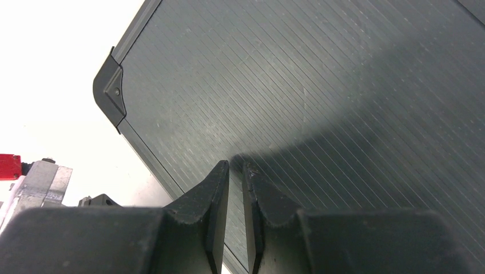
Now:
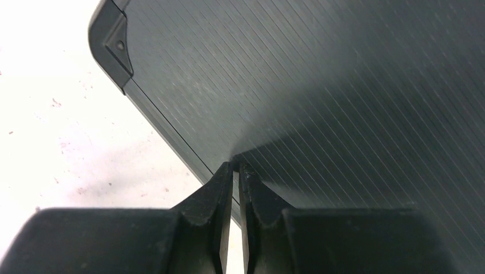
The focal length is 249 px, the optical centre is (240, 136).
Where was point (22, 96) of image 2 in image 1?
[28, 144]
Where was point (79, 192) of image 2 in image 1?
hidden
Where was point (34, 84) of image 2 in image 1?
[39, 132]
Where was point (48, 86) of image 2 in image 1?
[51, 133]
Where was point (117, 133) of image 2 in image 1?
[110, 176]
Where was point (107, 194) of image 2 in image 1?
hidden
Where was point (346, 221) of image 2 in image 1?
on the gripper
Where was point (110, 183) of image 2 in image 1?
hidden
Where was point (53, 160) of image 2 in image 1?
hidden
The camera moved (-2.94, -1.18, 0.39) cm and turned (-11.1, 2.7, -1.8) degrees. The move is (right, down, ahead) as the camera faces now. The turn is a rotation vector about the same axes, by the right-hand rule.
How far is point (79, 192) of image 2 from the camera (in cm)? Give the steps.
Same point in image 1: hidden, so can't triangulate
Depth ≈ 37.4 cm
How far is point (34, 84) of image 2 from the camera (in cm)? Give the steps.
Same point in image 1: (39, 132)
Lens distortion: small
With the camera's turn undone = (39, 132) rotated by (11.1, -2.7, 1.8) degrees = (14, 75)
Shift in x = 14 - 34 = -20 px
Pixels from centre = 14 - 240 = -226 px
Depth = (focal length × move right - pixels from centre × move ahead) / shift = (249 × (-2.94) - (-226) × 0.39) / (-20) = (-732.06 - (-88.14)) / (-20) = -643.92 / (-20) = 32.2 cm
